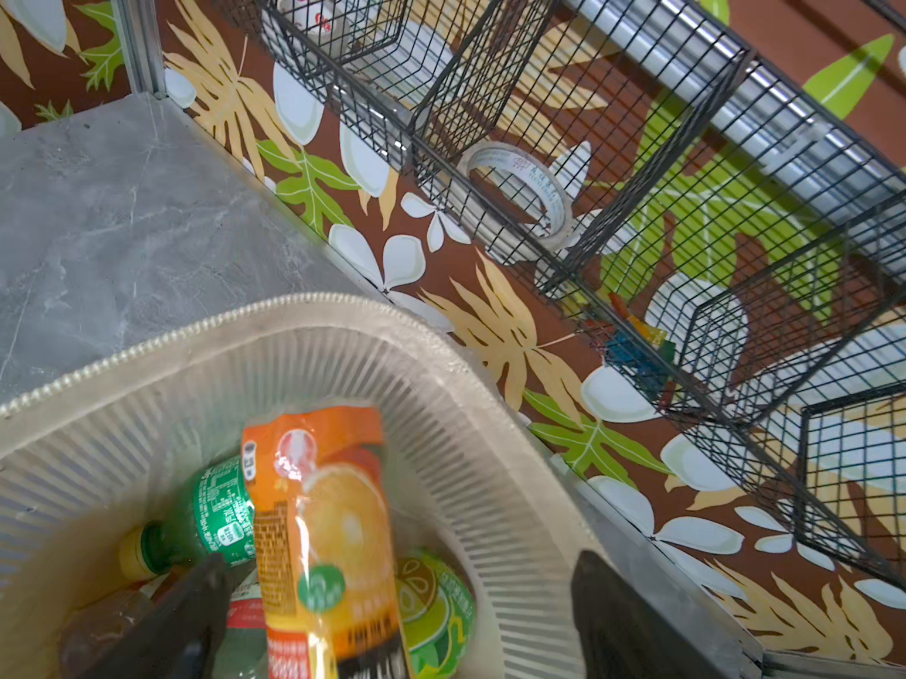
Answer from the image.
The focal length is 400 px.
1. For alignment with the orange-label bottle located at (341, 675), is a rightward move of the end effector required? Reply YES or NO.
NO
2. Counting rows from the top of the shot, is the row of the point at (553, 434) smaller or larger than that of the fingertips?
smaller
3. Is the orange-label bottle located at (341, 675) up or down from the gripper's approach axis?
down
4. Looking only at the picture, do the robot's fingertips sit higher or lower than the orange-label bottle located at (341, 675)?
higher
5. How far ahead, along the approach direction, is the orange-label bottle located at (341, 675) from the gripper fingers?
5 mm
